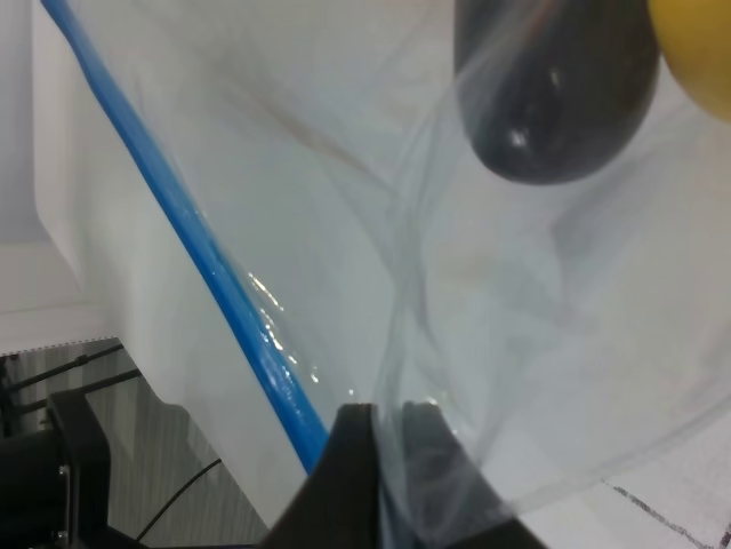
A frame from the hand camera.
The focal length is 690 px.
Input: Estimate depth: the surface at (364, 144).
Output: From the lens, the surface at (364, 144) is about 323 millimeters away.
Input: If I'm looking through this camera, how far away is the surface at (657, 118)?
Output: Looking through the camera, the surface at (657, 118) is about 210 millimeters away.
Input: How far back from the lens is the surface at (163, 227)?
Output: The surface at (163, 227) appears at a camera distance of 535 millimeters.
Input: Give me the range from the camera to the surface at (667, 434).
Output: From the lens, the surface at (667, 434) is about 104 millimeters away.
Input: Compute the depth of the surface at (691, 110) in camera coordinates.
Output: Along the camera's viewing axis, the surface at (691, 110) is 203 millimeters out.
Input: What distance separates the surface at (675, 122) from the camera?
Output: From where the picture was taken, the surface at (675, 122) is about 207 millimeters away.
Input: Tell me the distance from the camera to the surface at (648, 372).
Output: From the lens, the surface at (648, 372) is about 225 millimeters away.
